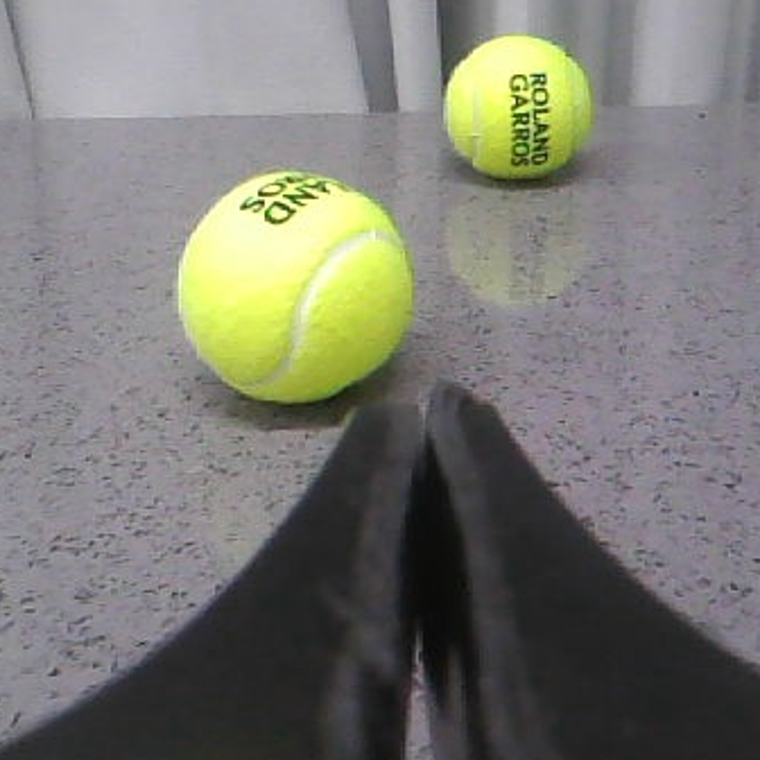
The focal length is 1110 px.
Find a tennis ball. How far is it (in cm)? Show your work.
Location: (295, 274)
Endpoints: (213, 369), (376, 206)
Size in pixels = sqrt((376 - 213)^2 + (369 - 206)^2) = 231 px
Actual size: about 6.6 cm
Depth = focal length * actual size / size in pixels = 1110 * 6.6 / 231 = 31.7 cm
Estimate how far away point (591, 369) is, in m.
0.35
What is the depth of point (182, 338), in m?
0.38
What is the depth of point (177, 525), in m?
0.28
